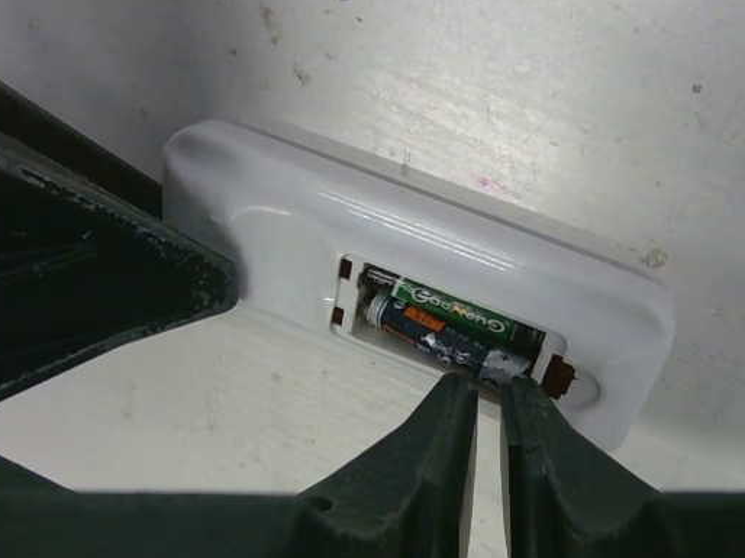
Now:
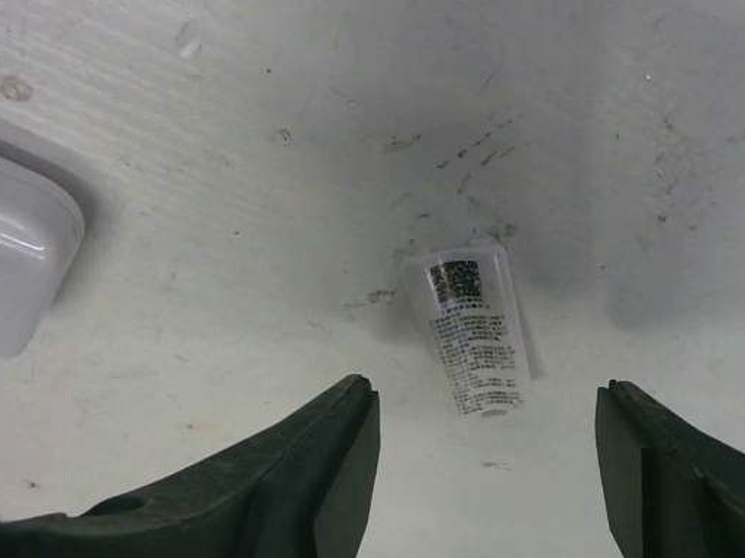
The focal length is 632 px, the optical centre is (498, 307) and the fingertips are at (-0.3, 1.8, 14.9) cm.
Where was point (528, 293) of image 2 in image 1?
out of view
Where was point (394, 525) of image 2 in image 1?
out of view
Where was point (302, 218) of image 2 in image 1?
out of view
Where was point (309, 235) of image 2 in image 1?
out of view
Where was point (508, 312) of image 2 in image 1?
out of view
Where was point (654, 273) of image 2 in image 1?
out of view
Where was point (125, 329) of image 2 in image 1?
[654, 469]
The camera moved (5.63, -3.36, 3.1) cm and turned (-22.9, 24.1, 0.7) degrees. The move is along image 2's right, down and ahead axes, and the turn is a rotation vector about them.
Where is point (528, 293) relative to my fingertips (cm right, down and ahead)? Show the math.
Same point in image 1: out of view, so can't triangulate
Estimated depth ≈ 15.2 cm
Right of the camera = (x - centre x) × depth / focal length = (528 - 498) × 15.2 / 632 = 0.7 cm
Down from the camera = (y - centre y) × depth / focal length = (293 - 307) × 15.2 / 632 = -0.3 cm
Offset = (right, down, depth) - fingertips = (0.7, -0.3, 15.2) - (-0.3, 1.8, 14.9) = (1.0, -2.1, 0.3) cm
Between the fingers? no
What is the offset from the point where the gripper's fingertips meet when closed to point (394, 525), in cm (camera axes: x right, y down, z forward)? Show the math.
Same point in image 1: out of view, so can't triangulate
Estimated depth ≈ 24.9 cm
Right of the camera = (x - centre x) × depth / focal length = (394 - 498) × 24.9 / 632 = -4.1 cm
Down from the camera = (y - centre y) × depth / focal length = (525 - 307) × 24.9 / 632 = 8.6 cm
Offset = (right, down, depth) - fingertips = (-4.1, 8.6, 24.9) - (-0.3, 1.8, 14.9) = (-3.8, 6.8, 10.0) cm
Between the fingers? no
